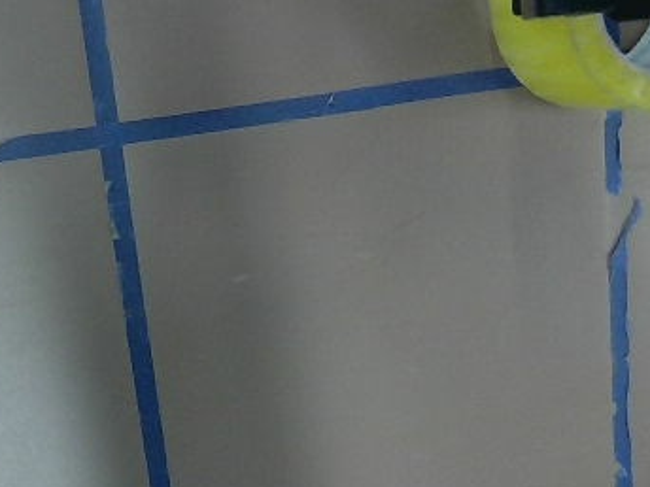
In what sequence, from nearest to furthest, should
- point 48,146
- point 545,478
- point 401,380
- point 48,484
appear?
1. point 48,146
2. point 48,484
3. point 401,380
4. point 545,478

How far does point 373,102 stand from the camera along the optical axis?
40.8 cm

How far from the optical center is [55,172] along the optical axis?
0.373 m

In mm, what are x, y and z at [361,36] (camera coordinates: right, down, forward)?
(16, -93, 401)

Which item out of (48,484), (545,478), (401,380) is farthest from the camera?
(545,478)

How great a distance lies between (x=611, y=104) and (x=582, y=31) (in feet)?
0.139

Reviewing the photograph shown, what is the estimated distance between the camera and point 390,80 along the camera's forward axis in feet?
1.341

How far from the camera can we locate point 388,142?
0.413 meters

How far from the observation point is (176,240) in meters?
0.393

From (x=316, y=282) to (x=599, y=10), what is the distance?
0.611ft

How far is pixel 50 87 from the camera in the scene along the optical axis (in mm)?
366

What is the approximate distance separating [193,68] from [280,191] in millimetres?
68

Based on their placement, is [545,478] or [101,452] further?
[545,478]

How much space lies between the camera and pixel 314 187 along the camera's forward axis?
40.7 cm

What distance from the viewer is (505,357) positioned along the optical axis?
0.450 meters

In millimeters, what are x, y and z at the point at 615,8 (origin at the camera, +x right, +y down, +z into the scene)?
(86, -71, 277)

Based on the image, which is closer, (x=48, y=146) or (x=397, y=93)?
(x=48, y=146)

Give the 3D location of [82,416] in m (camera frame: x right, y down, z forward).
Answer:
(-0.112, 0.080, 0.394)

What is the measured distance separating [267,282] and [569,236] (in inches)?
6.00

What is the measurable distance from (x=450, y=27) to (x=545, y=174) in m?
0.086

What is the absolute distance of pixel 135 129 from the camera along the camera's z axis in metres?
0.380

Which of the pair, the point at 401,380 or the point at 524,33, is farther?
the point at 401,380

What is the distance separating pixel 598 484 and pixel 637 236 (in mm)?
132
